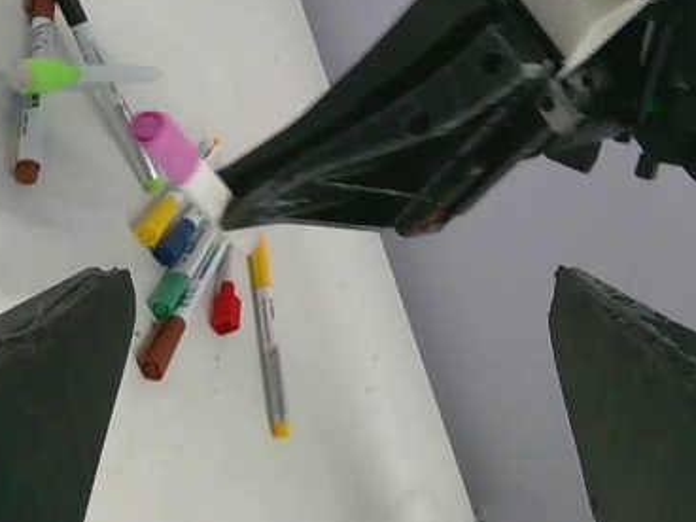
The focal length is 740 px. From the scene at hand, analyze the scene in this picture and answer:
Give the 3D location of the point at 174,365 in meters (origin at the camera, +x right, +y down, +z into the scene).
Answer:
(-0.090, 0.054, 0.389)

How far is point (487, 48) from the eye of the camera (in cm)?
24.7

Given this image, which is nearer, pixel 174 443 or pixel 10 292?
pixel 10 292

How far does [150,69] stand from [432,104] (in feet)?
0.721

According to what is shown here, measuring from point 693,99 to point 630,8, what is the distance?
8.1cm

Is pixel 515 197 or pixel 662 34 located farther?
pixel 515 197

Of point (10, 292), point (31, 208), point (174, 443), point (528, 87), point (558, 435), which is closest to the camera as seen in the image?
point (528, 87)

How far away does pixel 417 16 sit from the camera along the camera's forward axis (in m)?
0.261

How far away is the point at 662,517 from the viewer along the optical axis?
0.099 meters

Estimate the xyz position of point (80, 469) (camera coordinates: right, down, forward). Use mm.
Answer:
(-44, 34, 125)

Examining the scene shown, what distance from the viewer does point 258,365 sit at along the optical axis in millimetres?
473

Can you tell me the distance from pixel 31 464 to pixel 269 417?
0.366 metres

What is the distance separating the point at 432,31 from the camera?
0.258m

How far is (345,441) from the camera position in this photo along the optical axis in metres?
0.559

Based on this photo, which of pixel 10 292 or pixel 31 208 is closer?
pixel 10 292

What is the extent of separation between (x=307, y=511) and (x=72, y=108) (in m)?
0.275

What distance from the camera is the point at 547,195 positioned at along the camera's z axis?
2.726 ft

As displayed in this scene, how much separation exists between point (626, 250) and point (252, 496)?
541 millimetres

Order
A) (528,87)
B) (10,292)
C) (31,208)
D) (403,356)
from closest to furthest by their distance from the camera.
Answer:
1. (528,87)
2. (10,292)
3. (31,208)
4. (403,356)

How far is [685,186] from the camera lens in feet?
2.572

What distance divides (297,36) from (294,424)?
491mm

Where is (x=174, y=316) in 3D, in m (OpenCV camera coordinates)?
(-0.090, 0.029, 0.389)

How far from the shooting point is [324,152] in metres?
0.266
